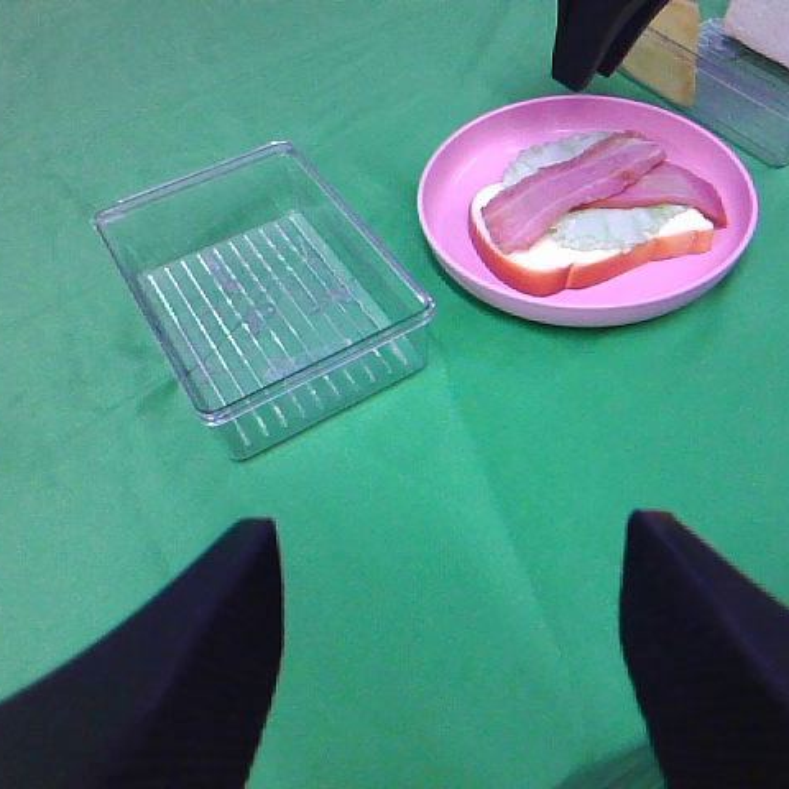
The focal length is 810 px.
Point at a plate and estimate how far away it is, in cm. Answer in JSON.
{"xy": [474, 156], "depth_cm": 56.5}
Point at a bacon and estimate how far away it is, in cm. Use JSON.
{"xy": [521, 212], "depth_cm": 50.5}
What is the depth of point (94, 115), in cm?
65.6
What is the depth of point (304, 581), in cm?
38.5
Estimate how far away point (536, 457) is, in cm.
42.3
